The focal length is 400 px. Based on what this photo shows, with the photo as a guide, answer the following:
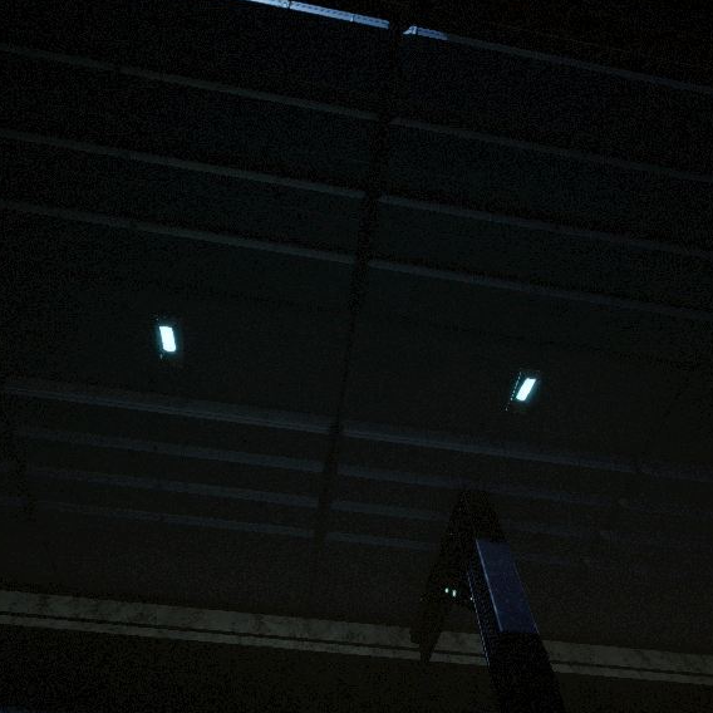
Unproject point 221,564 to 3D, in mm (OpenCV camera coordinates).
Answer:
(-3127, 4813, 9498)

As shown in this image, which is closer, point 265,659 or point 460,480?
point 460,480

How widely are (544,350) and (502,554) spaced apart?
3488 millimetres

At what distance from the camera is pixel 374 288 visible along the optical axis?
6.10 meters

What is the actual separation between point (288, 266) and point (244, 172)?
4.49ft

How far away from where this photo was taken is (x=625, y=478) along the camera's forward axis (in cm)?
775

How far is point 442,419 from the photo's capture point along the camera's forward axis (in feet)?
24.5

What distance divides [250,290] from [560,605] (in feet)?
34.8

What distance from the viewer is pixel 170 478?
8004 mm

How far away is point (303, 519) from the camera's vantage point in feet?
27.7

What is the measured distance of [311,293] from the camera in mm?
6164

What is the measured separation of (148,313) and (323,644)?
855 centimetres

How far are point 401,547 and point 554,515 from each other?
329cm

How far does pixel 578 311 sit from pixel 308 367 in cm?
448

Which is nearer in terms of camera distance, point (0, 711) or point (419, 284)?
point (419, 284)

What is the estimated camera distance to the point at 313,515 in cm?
839

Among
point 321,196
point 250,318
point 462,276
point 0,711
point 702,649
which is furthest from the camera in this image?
point 702,649

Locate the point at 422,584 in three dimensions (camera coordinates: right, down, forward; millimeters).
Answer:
(1593, 5480, 9709)

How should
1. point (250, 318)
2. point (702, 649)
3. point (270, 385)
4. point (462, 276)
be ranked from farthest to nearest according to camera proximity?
point (702, 649), point (270, 385), point (250, 318), point (462, 276)

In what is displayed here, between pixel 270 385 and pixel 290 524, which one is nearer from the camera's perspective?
pixel 270 385

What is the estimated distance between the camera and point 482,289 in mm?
6058

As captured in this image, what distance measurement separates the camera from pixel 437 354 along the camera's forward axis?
269 inches

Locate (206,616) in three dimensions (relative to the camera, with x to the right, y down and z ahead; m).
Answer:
(-3.61, 6.27, 9.89)
